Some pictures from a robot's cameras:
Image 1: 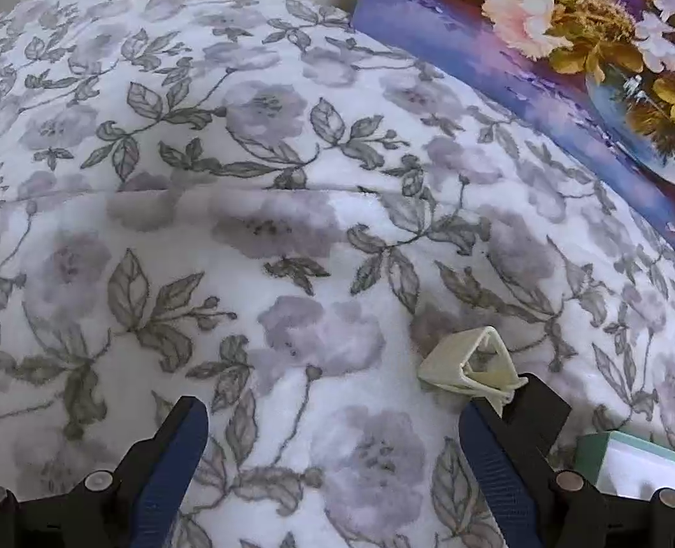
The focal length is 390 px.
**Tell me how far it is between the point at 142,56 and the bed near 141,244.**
20.3cm

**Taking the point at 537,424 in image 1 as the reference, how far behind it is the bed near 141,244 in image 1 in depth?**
2.9cm

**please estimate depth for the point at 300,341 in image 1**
20.9cm

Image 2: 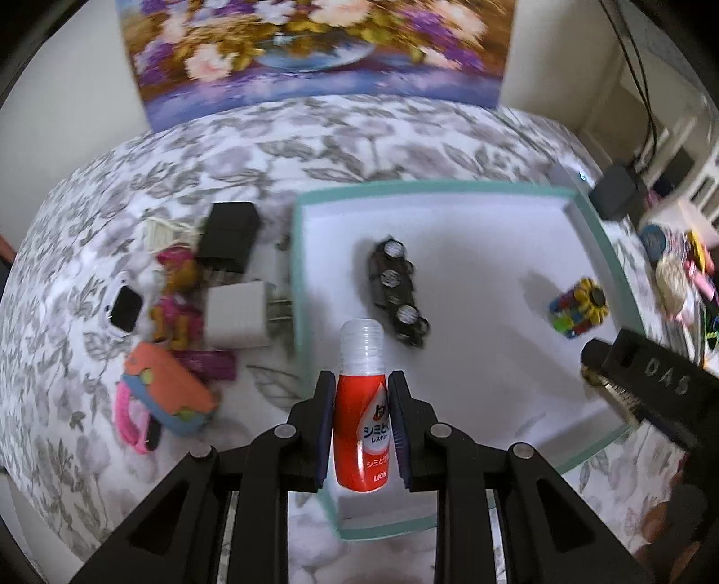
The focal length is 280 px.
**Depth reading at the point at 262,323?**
16.0cm

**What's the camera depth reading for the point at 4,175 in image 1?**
21.3cm

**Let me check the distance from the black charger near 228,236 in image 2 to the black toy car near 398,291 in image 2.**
13.0cm

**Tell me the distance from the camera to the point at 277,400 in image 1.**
19.4cm

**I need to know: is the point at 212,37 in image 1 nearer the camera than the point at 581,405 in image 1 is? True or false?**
false

